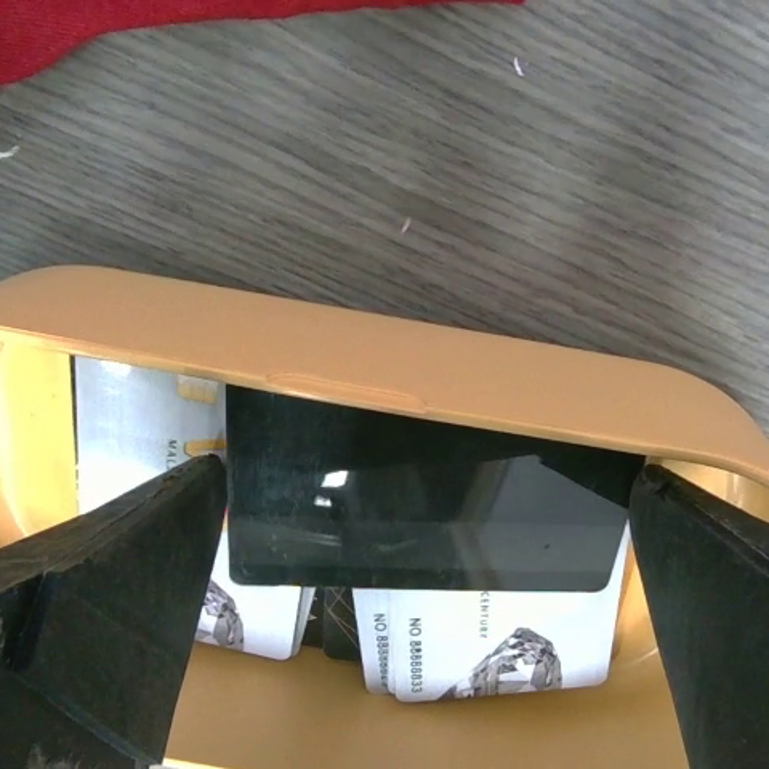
To reach the card at pixel column 481, row 641, the hand has to go right.
